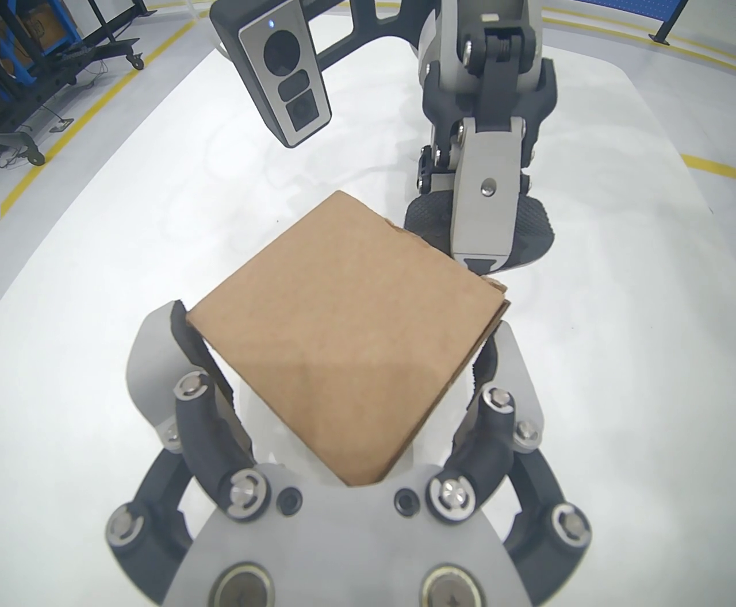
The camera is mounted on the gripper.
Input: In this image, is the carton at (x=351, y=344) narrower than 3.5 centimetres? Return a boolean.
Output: false
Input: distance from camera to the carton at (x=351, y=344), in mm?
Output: 89 millimetres
